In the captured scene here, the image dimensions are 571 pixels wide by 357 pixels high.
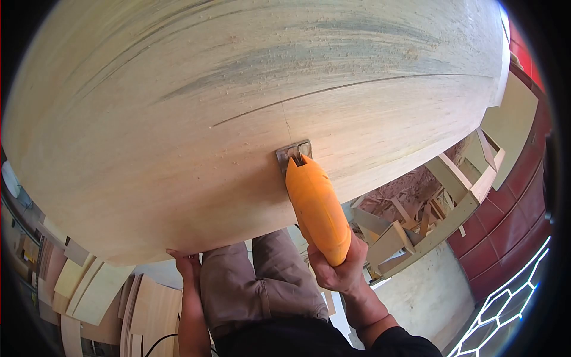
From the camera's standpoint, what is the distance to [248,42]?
17.6 centimetres

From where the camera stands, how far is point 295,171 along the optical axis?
27.5cm

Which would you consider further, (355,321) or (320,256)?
(355,321)

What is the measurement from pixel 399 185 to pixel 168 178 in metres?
2.215

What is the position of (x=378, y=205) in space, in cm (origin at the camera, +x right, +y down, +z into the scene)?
(121.7, 34.7, 195.6)

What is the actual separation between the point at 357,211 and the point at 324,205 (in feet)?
5.411

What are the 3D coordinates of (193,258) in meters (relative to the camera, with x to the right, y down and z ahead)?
(-0.277, 0.269, 0.514)

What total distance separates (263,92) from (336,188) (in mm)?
308

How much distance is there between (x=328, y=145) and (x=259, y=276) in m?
0.455

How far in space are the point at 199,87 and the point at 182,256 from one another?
51.4 cm

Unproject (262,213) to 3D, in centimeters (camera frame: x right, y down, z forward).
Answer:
(-3.7, 9.0, 43.5)

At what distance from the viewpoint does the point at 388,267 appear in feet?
3.973

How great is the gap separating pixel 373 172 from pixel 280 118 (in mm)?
318

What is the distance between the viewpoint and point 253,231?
1.594 ft

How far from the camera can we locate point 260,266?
55.3cm

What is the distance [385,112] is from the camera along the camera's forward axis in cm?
29.9

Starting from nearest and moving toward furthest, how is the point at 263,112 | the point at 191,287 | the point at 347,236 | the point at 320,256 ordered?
the point at 347,236
the point at 320,256
the point at 263,112
the point at 191,287

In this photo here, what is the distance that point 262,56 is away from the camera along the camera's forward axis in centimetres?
19.4

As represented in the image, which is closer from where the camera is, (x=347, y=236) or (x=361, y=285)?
(x=347, y=236)

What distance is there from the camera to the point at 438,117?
1.169ft

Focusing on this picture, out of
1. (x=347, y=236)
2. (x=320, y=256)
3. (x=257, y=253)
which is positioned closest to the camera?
(x=347, y=236)

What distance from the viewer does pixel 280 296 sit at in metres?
0.432

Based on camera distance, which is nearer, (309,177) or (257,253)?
(309,177)
